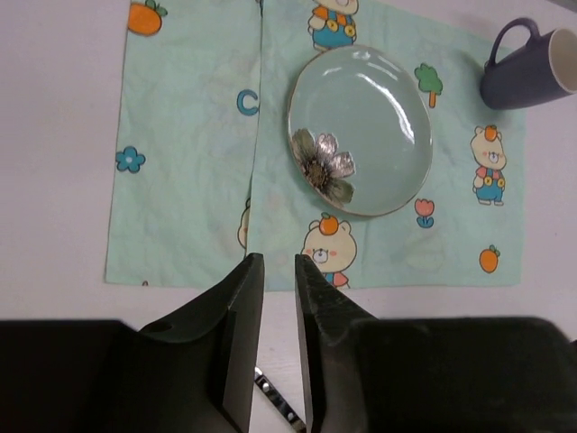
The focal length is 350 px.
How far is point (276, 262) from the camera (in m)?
0.380
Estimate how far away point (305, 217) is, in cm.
39.3
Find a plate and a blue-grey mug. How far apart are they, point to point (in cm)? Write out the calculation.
Plate: pixel (361, 137), depth ≈ 42.4 cm
Blue-grey mug: pixel (537, 74), depth ≈ 42.9 cm
Offset in the image plane ≈ 23.2 cm
Depth offset = 42.9 − 42.4 = 0.5 cm
Straight-line distance = √(offset in the image plane² + depth offset²) = √(23.2² + 0.5²) = 23.2 cm
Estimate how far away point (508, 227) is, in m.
0.523
